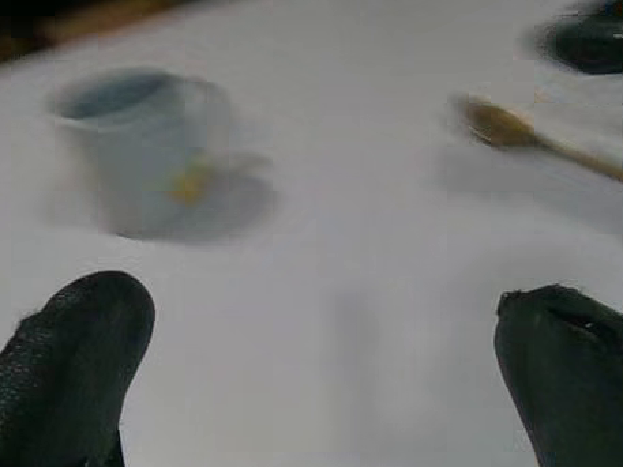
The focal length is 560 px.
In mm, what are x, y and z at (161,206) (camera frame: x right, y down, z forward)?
(-89, -16, 324)

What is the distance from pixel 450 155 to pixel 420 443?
0.22m

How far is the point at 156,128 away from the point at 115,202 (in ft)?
0.17

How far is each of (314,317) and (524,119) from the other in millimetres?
238

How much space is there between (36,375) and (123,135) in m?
0.24

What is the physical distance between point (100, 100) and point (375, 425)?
24.7 cm

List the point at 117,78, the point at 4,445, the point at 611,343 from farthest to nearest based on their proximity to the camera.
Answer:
the point at 117,78
the point at 611,343
the point at 4,445

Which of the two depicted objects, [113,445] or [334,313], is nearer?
[113,445]

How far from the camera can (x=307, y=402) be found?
23.5 centimetres

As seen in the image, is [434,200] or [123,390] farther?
[434,200]

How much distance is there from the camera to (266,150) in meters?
0.41

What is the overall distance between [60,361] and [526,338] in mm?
71

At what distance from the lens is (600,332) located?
0.08 metres

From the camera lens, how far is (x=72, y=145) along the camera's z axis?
0.30 metres

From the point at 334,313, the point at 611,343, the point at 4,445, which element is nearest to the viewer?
the point at 4,445

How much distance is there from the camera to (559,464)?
84 millimetres

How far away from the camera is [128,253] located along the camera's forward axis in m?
0.32

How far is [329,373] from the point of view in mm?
246

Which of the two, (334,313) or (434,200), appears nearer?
(334,313)

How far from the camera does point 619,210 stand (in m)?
0.32

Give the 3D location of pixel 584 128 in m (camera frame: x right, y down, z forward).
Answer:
(0.185, -0.071, 0.393)

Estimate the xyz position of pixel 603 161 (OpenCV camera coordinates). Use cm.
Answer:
(18.2, -4.5, 36.1)

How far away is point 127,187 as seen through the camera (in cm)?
30.8
